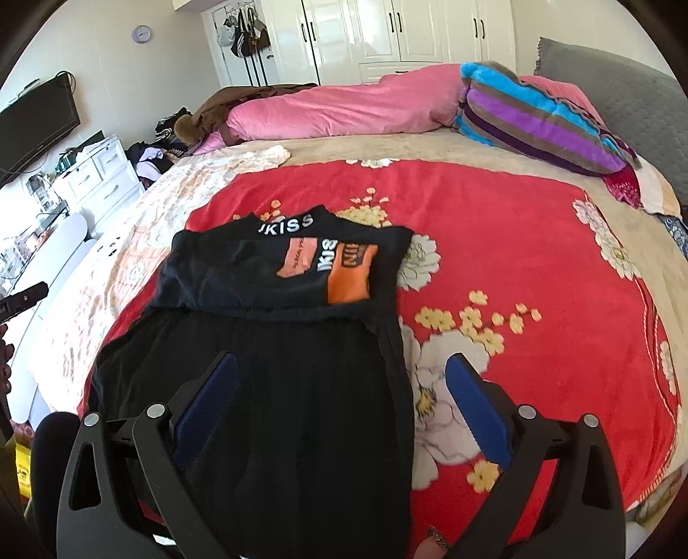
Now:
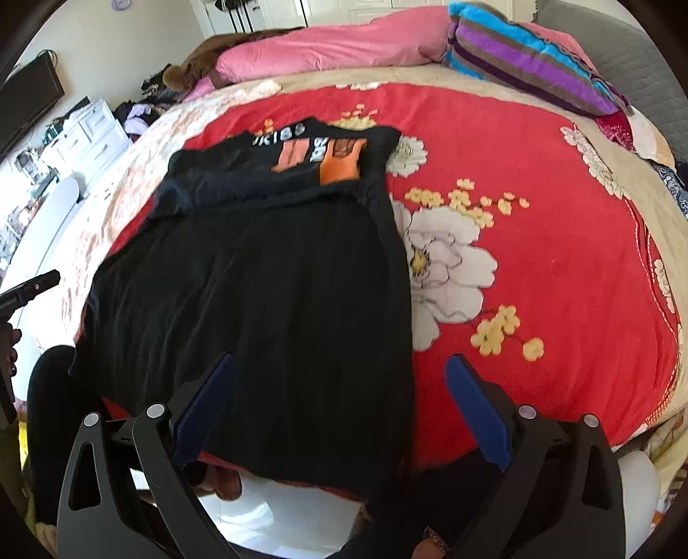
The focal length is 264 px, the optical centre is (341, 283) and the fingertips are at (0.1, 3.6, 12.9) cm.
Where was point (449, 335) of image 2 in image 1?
[448, 475]
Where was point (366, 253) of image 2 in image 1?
[372, 394]
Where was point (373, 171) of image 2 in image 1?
[383, 290]
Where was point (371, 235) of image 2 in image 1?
[379, 373]
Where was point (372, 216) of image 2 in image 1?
[381, 350]
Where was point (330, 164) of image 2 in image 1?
[339, 277]
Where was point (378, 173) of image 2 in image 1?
[388, 294]
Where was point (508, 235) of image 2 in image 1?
[517, 360]
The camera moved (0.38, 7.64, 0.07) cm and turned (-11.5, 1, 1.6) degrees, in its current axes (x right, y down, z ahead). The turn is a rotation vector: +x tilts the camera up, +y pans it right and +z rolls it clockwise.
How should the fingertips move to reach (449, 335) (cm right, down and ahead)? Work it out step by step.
In image 1: (448, 475)
Lens distortion: too large to triangulate
Depth by eye: about 18.2 cm
Right of the camera: about 8.0 cm
Down from the camera: about 3.9 cm
Offset = (right, down, depth) - fingertips = (8.0, 3.9, 18.2) - (0.1, 3.6, 12.9) = (7.9, 0.3, 5.3) cm
Between the fingers? no
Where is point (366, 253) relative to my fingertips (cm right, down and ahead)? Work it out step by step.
In image 1: (372, 394)
Lens distortion: too large to triangulate
Depth by eye: about 22.4 cm
Right of the camera = (x - centre x) * depth / focal length = (366 - 341) * 22.4 / 264 = 2.1 cm
Down from the camera = (y - centre y) * depth / focal length = (253 - 283) * 22.4 / 264 = -2.5 cm
Offset = (right, down, depth) - fingertips = (2.1, -2.5, 22.4) - (0.1, 3.6, 12.9) = (2.0, -6.1, 9.5) cm
Between the fingers? no
